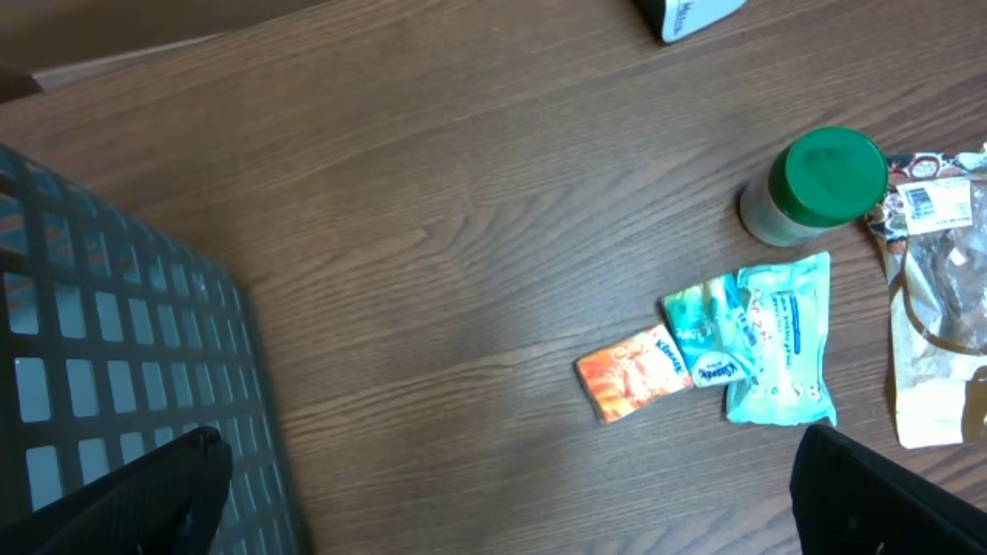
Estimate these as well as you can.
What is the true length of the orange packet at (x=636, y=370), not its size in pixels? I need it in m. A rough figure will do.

0.07

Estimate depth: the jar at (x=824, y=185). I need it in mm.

331

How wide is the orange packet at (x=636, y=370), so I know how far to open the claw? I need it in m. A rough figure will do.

0.05

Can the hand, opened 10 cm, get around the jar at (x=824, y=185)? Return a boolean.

True

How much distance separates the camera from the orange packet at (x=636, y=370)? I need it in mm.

374

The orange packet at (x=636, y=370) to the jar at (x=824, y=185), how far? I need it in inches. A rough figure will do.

7

